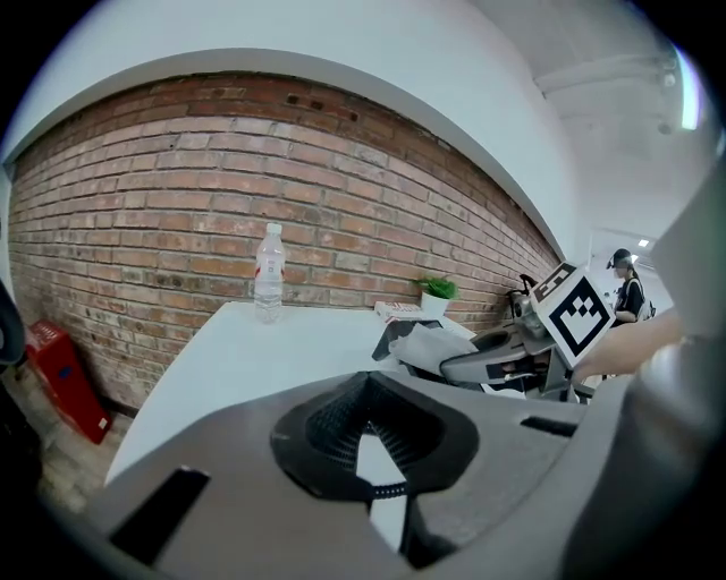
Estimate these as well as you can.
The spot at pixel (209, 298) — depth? around 40.4 cm
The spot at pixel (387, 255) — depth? around 57.6 cm
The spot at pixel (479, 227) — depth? around 70.9 cm
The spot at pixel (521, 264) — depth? around 97.5 cm
